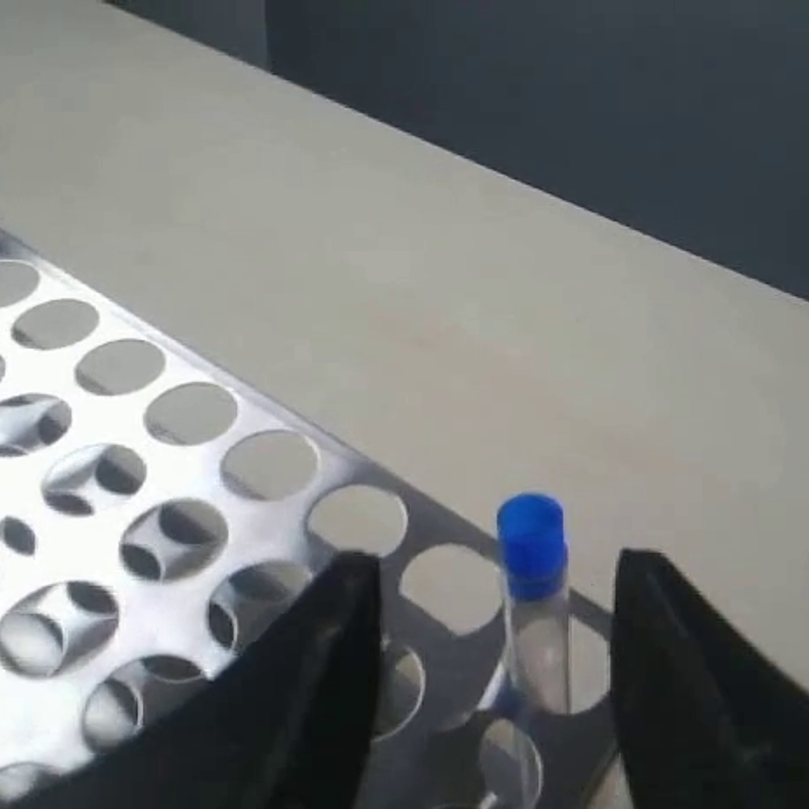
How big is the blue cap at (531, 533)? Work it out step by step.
True size ≈ 1.8 cm
Opposite edges: (526, 493), (540, 599)
Size in pixels = √((540 - 526)² + (599 - 493)²) = 107 px
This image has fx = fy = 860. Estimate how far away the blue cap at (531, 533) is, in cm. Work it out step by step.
Distance from the camera = focal length · true size / size in pixels = 860 · 1.8 / 107 = 14.5 cm
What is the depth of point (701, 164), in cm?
75.0
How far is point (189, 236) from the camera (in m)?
0.426
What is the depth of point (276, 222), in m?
0.446
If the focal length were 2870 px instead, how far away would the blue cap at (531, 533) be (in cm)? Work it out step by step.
Distance from the camera = focal length · true size / size in pixels = 2870 · 1.8 / 107 = 48.3 cm
